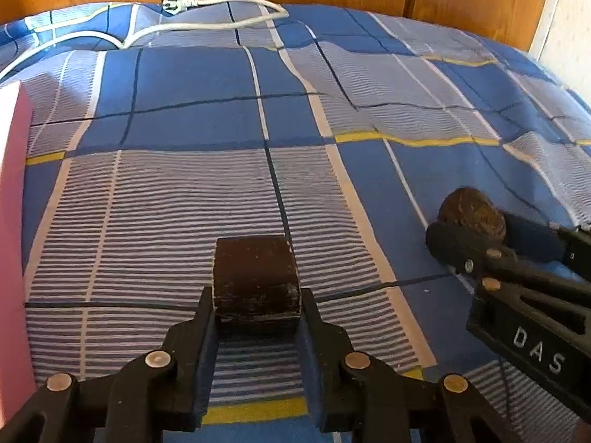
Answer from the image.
I'm wondering whether the dark brown fruit chunk at column 256, row 285 is less wide than 6 cm.
Answer: Yep.
need distance the blue checked cloth at column 205, row 95 to the pink tray at column 13, row 186
Measure in cm.
Answer: 15.0 cm.
Distance of the blue checked cloth at column 205, row 95 from the lens? Measure in cm.
Answer: 23.4 cm.
